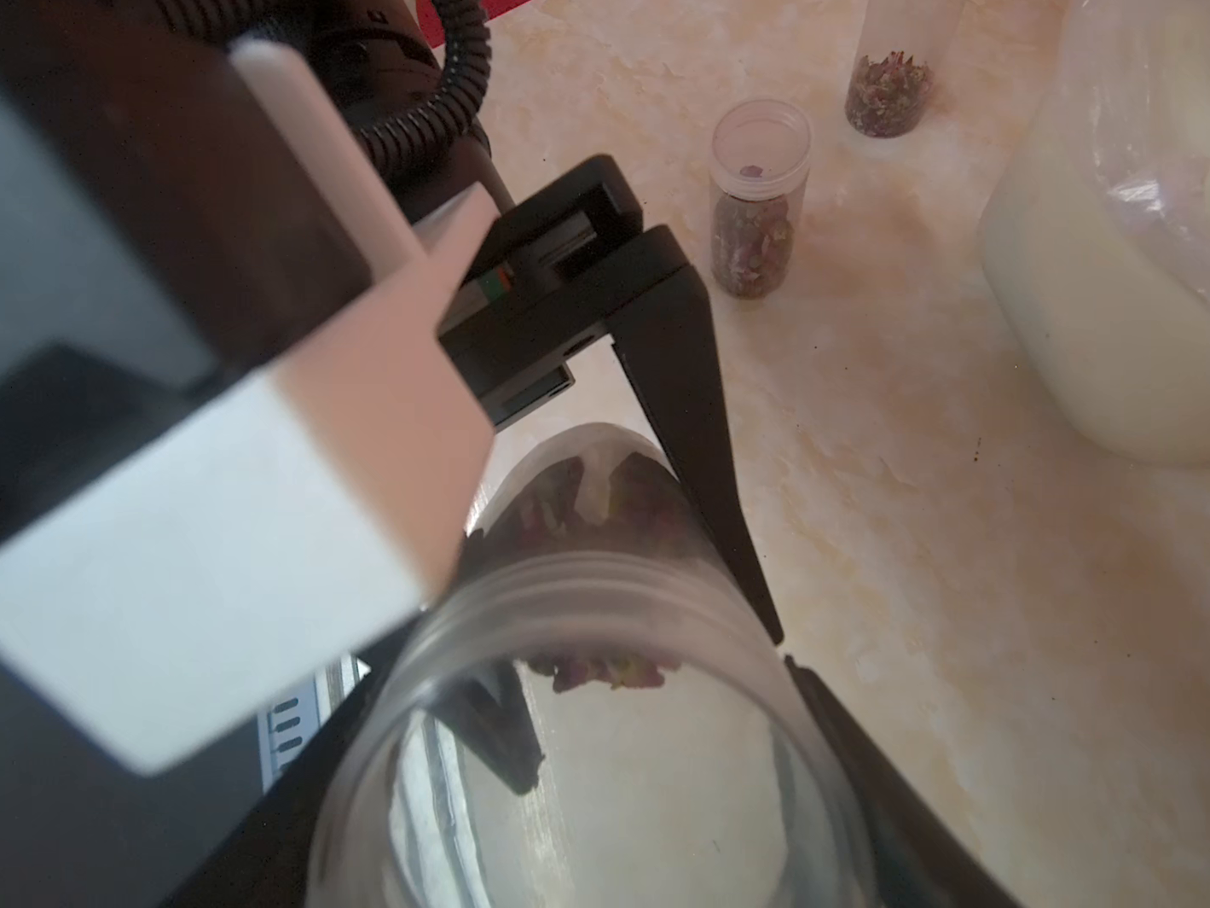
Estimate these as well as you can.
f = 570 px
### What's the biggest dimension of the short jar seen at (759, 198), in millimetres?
Roughly 123mm at its longest.

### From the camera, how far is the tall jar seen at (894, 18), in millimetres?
355mm, roughly.

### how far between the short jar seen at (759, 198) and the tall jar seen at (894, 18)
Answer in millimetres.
158mm

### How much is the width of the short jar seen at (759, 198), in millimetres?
I'd say 49mm.

